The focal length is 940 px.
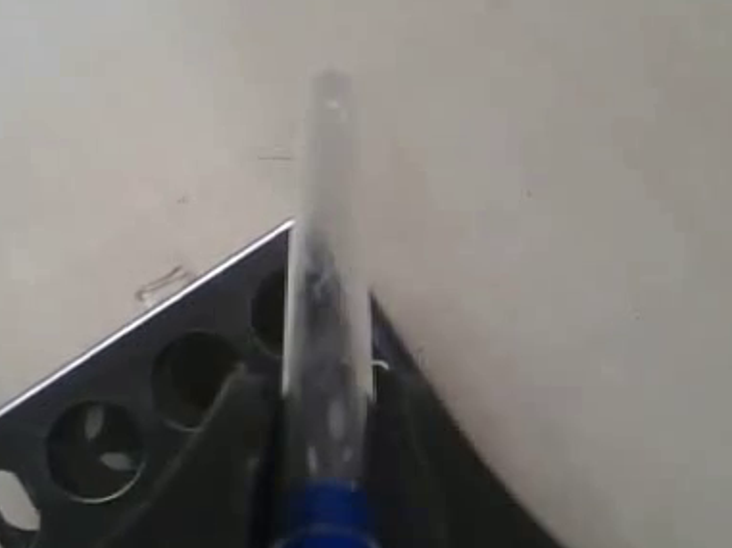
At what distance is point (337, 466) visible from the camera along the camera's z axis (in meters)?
0.104

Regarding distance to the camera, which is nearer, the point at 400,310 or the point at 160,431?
the point at 160,431

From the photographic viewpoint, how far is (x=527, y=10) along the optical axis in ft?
1.022

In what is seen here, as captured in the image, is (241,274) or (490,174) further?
(490,174)

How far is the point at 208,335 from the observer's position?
214mm

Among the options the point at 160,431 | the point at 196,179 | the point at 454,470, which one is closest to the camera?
the point at 454,470

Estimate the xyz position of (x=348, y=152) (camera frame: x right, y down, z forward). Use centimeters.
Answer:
(-0.6, -3.9, 30.3)

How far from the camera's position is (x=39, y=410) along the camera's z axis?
0.681 ft

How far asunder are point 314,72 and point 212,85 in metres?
0.034

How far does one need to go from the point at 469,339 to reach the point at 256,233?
75mm

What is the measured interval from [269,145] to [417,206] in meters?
0.052

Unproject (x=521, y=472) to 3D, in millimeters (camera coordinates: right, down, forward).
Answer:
(48, 60, 301)

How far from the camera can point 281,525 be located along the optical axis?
100mm

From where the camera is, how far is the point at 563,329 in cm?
30.5

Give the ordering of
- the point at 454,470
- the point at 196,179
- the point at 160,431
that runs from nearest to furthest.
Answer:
the point at 454,470 → the point at 160,431 → the point at 196,179

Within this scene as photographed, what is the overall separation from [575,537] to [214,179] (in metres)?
0.157

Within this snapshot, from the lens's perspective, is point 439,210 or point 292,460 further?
point 439,210

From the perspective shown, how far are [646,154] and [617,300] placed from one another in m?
0.049

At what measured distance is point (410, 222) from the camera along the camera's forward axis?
30.4cm

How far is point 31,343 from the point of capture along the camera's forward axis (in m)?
0.294

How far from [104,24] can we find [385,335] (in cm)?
15.6

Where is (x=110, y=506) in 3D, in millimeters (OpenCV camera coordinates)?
(-55, 50, 208)

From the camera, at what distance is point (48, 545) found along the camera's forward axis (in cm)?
20.7
